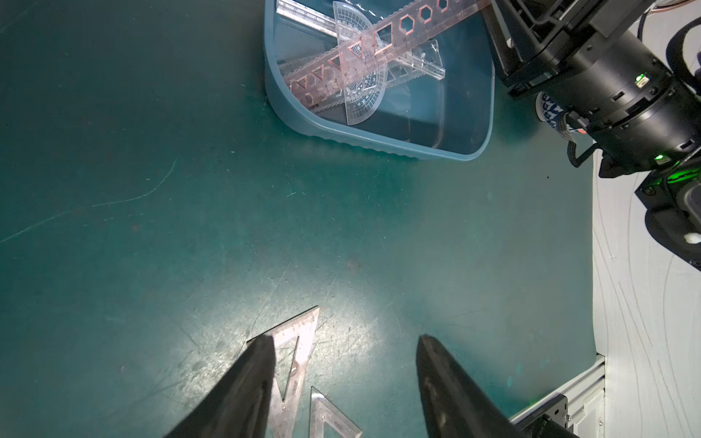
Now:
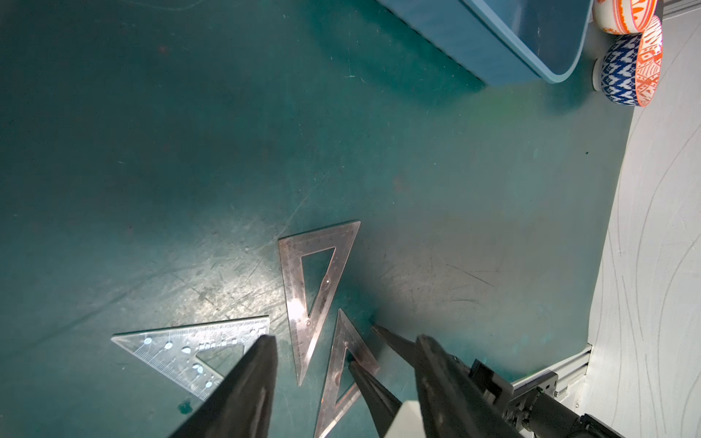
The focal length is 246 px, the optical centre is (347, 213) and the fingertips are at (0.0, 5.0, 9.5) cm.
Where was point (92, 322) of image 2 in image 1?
out of view
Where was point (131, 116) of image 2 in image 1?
[117, 282]
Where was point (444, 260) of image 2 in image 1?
[413, 317]
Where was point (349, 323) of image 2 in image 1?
[323, 398]
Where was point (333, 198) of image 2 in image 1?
[291, 294]
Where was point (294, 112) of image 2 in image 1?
[246, 237]
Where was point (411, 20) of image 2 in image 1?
[337, 139]
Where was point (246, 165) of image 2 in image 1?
[211, 290]
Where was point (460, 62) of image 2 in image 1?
[390, 152]
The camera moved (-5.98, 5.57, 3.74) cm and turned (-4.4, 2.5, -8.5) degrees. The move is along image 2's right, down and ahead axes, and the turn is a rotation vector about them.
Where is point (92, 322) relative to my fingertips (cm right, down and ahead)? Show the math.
In image 1: out of view, so can't triangulate
Depth by eye ≈ 13.3 cm
Right of the camera ≈ -13.9 cm
Down from the camera ≈ 5.6 cm
Offset = (right, down, depth) - fingertips = (-13.9, 5.6, 13.3) - (0.0, 5.0, 9.5) = (-13.9, 0.6, 3.8) cm
Between the fingers? no
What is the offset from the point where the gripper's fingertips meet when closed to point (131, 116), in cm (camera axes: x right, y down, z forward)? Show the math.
In image 1: (117, 282)
Lens distortion: small, but non-square pixels can throw off triangulation
Depth by eye ≈ 12.9 cm
Right of the camera ≈ -11.4 cm
Down from the camera ≈ -4.8 cm
Offset = (right, down, depth) - fingertips = (-11.4, -4.8, 12.9) - (0.0, 5.0, 9.5) = (-11.4, -9.8, 3.4) cm
Between the fingers? no
